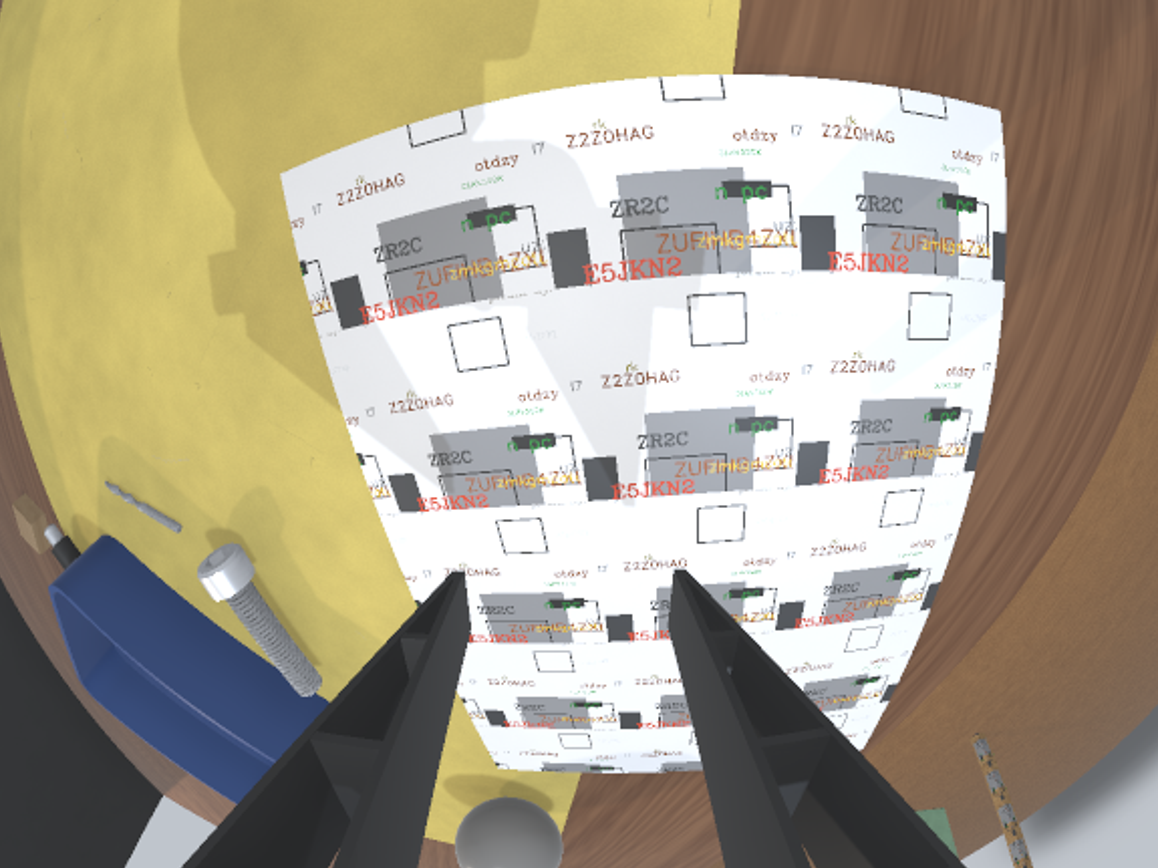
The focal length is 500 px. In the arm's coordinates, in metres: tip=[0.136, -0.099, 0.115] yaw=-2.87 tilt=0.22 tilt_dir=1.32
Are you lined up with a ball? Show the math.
Ball: pixel (508, 846)
Going straight down, the gripper lands at: (583, 509)
Error right in the picture ≈ -0.034 m
Error up in the picture ≈ -0.202 m
Picture right, in the arm's axes = (cos(yaw), sin(yaw)) = (cos(-2.87), sin(-2.87)) = (-0.963, -0.268)
Picture up, in the arm's axes = (-sin(yaw), cos(yaw)) = (0.268, -0.963)
Move = error right × picture right + error up × picture up = -0.034 × (-0.963, -0.268) + (-0.202) × (0.268, -0.963) = (-0.021, 0.204) m
New position = tip + move = (0.136, -0.099) + (-0.021, 0.204) = (0.115, 0.105) m
Distance to move = √((-0.021)² + 0.204²) = 0.205 m
Lined up (within 0.02 m)? 0.205 ≥ 0.02, so no
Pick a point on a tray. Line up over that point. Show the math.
Tray: pixel (180, 665)
Going straight down, the gripper lands at: (583, 509)
Error right in the picture ≈ -0.204 m
Error up in the picture ≈ -0.093 m
Picture right, in the arm's axes = (cos(yaw), sin(yaw)) = (cos(-2.87), sin(-2.87)) = (-0.963, -0.268)
Picture up, in the arm's axes = (-sin(yaw), cos(yaw)) = (0.268, -0.963)
Move = error right × picture right + error up × picture up = -0.204 × (-0.963, -0.268) + (-0.093) × (0.268, -0.963) = (0.172, 0.144) m
New position = tip + move = (0.136, -0.099) + (0.172, 0.144) = (0.308, 0.045) m
Distance to move = √(0.172² + 0.144²) = 0.224 m
Lined up before the move (within 0.02 m)? 0.224 ≥ 0.02, so no
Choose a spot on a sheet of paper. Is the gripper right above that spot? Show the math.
Sheet of paper: pixel (665, 381)
Going straight down, the gripper lands at: (583, 509)
Error right in the picture ≈ 0.023 m
Error up in the picture ≈ 0.044 m
Picture right, in the arm's axes = (cos(yaw), sin(yaw)) = (cos(-2.87), sin(-2.87)) = (-0.963, -0.268)
Picture up, in the arm's axes = (-sin(yaw), cos(yaw)) = (0.268, -0.963)
Move = error right × picture right + error up × picture up = 0.023 × (-0.963, -0.268) + 0.044 × (0.268, -0.963) = (-0.010, -0.049) m
New position = tip + move = (0.136, -0.099) + (-0.010, -0.049) = (0.126, -0.148) m
Distance to move = √((-0.010)² + (-0.049)²) = 0.050 m
Lined up (within 0.02 m)? 0.050 ≥ 0.02, so no
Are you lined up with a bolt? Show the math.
Bolt: pixel (256, 615)
Going straight down, the gripper lands at: (583, 509)
Error right in the picture ≈ -0.142 m
Error up in the picture ≈ -0.057 m
Picture right, in the arm's axes = (cos(yaw), sin(yaw)) = (cos(-2.87), sin(-2.87)) = (-0.963, -0.268)
Picture up, in the arm's axes = (-sin(yaw), cos(yaw)) = (0.268, -0.963)
Move = error right × picture right + error up × picture up = -0.142 × (-0.963, -0.268) + (-0.057) × (0.268, -0.963) = (0.121, 0.093) m
New position = tip + move = (0.136, -0.099) + (0.121, 0.093) = (0.257, -0.006) m
Distance to move = √(0.121² + 0.093²) = 0.153 m
Lined up (within 0.02 m)? 0.153 ≥ 0.02, so no
